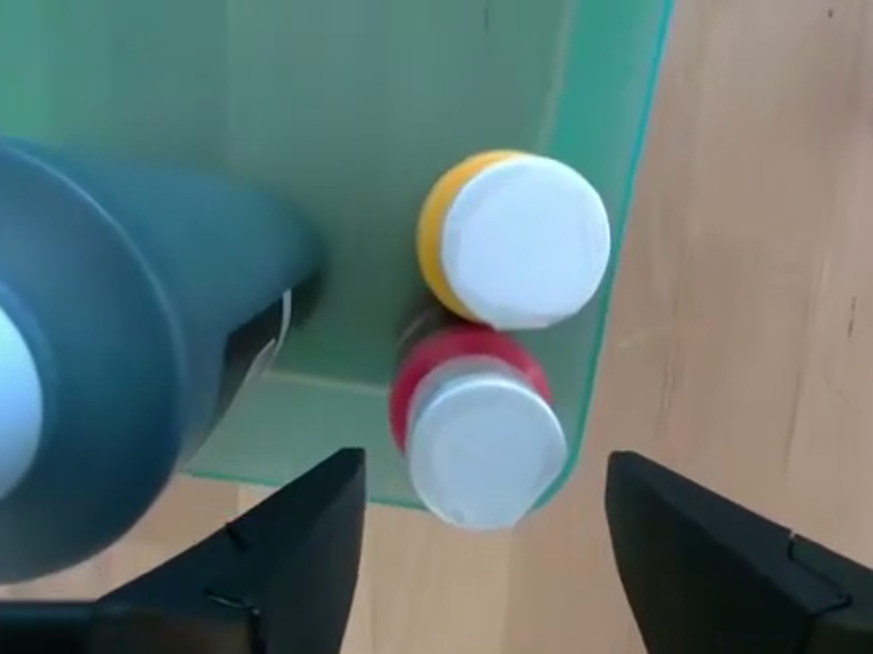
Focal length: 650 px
Sliding the green tray at pixel (x=618, y=120) straight sideways out of the frame, which way is the shorter trip, left or right? Answer: Right.
If the two vertical halves of the frame changed places, would the part of the green tray at pixel (x=618, y=120) be found to the left of the centre line? Answer: Yes.
